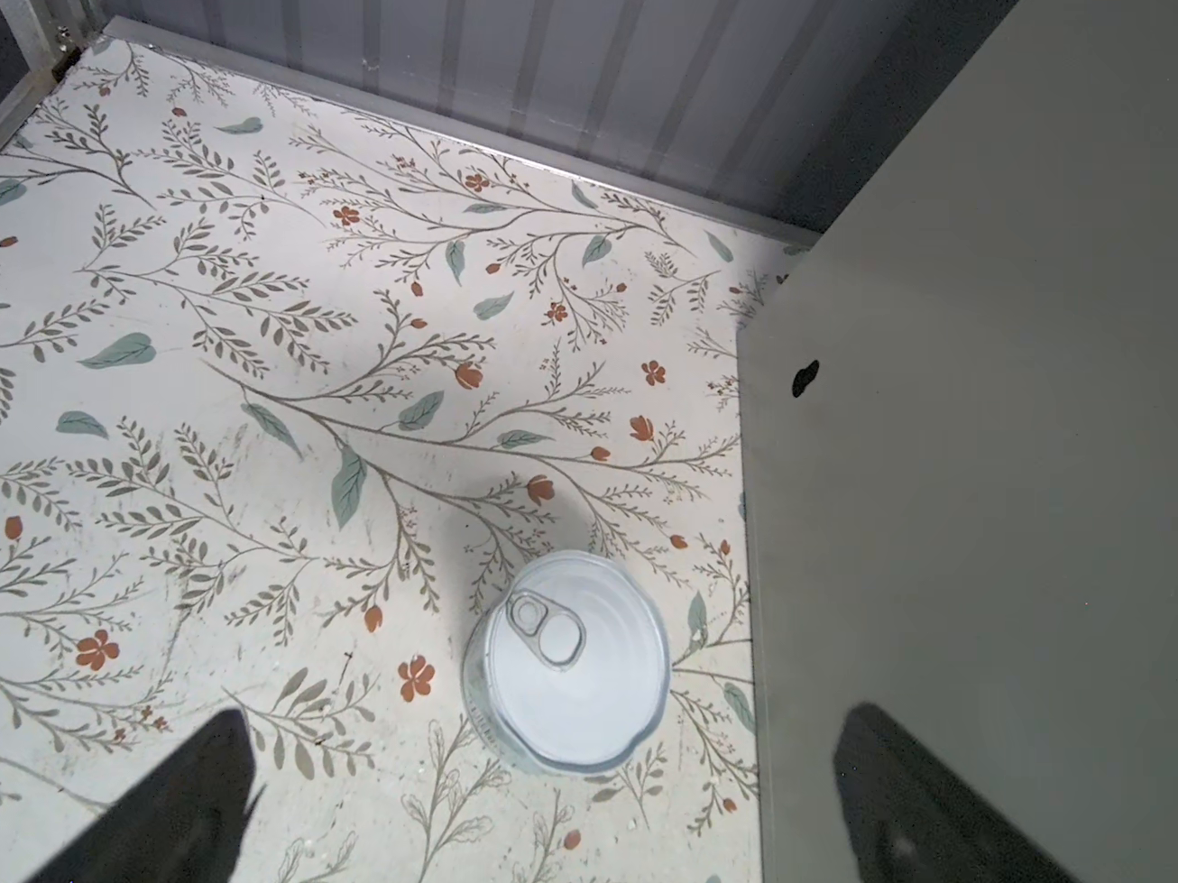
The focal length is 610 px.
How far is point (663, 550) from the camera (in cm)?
32.7
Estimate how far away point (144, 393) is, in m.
0.299
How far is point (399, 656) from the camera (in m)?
0.272
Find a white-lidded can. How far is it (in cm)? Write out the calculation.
Position in the image: (565, 677)
Edges: (494, 602), (647, 736)
Size in pixels = √((647 - 494)² + (736 - 602)²) = 203 px
True size ≈ 7.2 cm
Depth = focal length × true size / size in pixels = 610 × 7.2 / 203 = 21.6 cm
